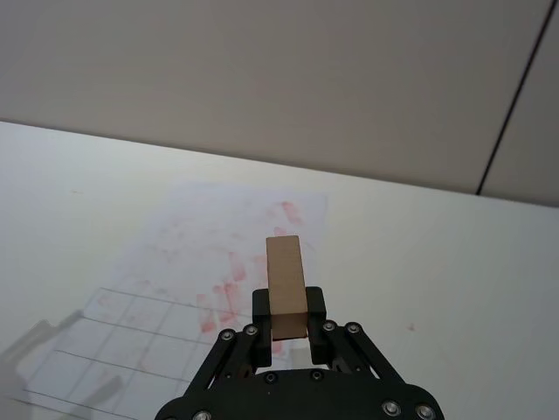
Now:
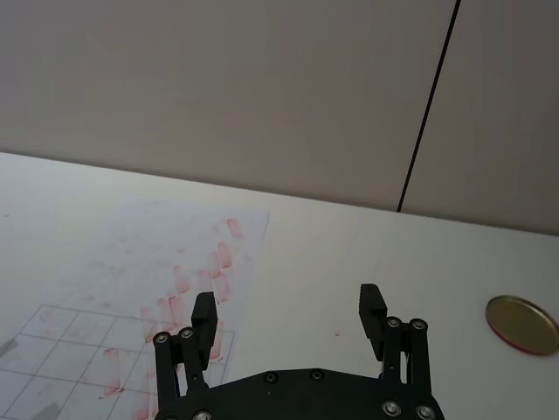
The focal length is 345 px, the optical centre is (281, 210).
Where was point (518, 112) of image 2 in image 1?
out of view
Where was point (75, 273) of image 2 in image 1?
[130, 256]
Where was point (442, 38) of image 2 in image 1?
out of view
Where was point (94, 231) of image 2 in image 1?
[148, 214]
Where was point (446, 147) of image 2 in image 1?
[542, 118]
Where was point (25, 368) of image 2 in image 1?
[85, 352]
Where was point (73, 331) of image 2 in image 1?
[130, 316]
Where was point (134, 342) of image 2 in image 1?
[191, 331]
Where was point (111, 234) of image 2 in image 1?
[165, 218]
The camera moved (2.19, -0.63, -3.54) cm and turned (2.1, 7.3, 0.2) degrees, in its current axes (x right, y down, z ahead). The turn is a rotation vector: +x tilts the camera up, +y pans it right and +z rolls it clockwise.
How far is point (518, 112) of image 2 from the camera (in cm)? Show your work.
Match in image 1: out of view, so can't triangulate
Depth ~ 41.8 cm
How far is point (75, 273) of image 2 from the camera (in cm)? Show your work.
Match in image 1: (130, 256)
Lens distortion: small
Corrected for the turn = (130, 256) rotated by (-2.1, -7.3, -0.2) degrees = (73, 273)
Shift in x = 73 - 75 = -2 px, too small to triangulate
Depth ~ 38.8 cm
